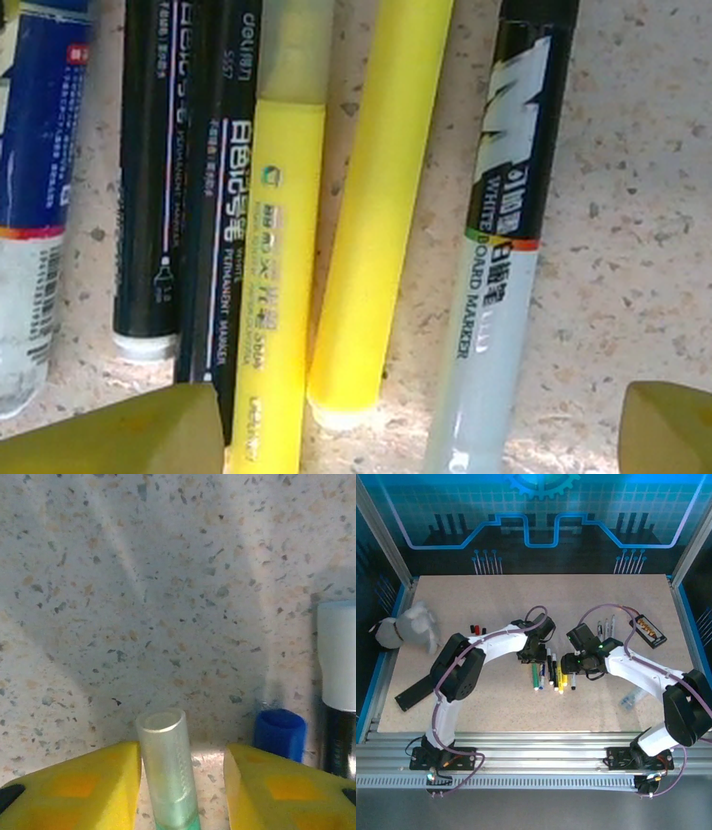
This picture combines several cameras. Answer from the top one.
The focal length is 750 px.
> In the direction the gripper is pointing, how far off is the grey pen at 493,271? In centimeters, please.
~5.4 centimetres
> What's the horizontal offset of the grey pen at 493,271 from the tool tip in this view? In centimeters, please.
right: 1.5 centimetres
